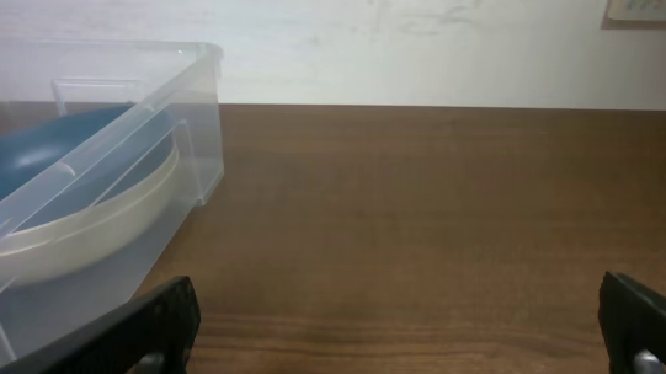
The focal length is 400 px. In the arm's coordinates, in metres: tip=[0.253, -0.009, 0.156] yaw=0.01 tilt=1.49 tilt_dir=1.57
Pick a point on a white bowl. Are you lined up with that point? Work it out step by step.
White bowl: at (49, 250)
Where the gripper would land if lowered vertically: below the picture
Error right in the picture ~ -0.172 m
Error up in the picture ~ 0.086 m
Picture right, in the arm's axes = (cos(yaw), sin(yaw)) = (cos(0.01), sin(0.01)) = (1.000, 0.010)
Picture up, in the arm's axes = (-sin(yaw), cos(yaw)) = (-0.010, 1.000)
Move = error right * picture right + error up * picture up = -0.172 * (1.000, 0.010) + 0.086 * (-0.010, 1.000) = (-0.173, 0.084) m
Target = tip + move = (0.253, -0.009) + (-0.173, 0.084) = (0.080, 0.075) m
Distance to move = sqrt((-0.173)**2 + 0.084**2) = 0.192 m
Lined up (within 0.02 m)? 0.192 >= 0.02, so no
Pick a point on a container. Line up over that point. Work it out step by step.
Container: at (112, 148)
Where the gripper would land if lowered vertically: below the picture
Error right in the picture ~ -0.164 m
Error up in the picture ~ 0.140 m
Picture right, in the arm's axes = (cos(yaw), sin(yaw)) = (cos(0.01), sin(0.01)) = (1.000, 0.010)
Picture up, in the arm's axes = (-sin(yaw), cos(yaw)) = (-0.010, 1.000)
Move = error right * picture right + error up * picture up = -0.164 * (1.000, 0.010) + 0.140 * (-0.010, 1.000) = (-0.165, 0.138) m
Target = tip + move = (0.253, -0.009) + (-0.165, 0.138) = (0.088, 0.129) m
Distance to move = sqrt((-0.165)**2 + 0.138**2) = 0.215 m
Lined up before the move (within 0.02 m)? 0.215 >= 0.02, so no
